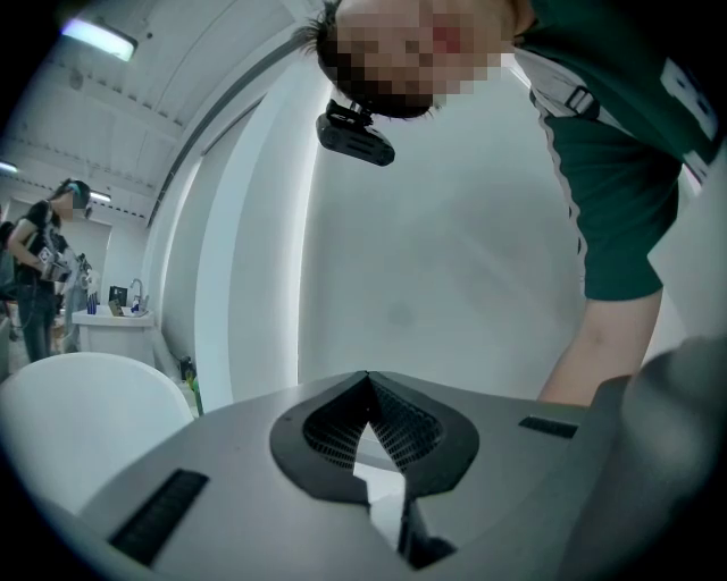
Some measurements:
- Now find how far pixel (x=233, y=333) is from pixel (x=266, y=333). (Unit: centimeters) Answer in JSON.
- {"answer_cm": 7.7}
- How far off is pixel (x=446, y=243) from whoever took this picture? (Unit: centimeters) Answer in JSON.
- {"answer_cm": 30.3}
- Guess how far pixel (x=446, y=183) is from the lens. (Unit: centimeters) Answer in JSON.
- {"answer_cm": 31.0}
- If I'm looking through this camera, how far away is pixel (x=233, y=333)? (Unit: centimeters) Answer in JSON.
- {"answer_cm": 27.4}
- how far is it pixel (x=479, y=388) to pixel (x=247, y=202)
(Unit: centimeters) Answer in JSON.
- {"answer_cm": 58.2}
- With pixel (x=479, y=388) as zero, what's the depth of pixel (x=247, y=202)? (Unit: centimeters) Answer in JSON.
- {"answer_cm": 4.0}
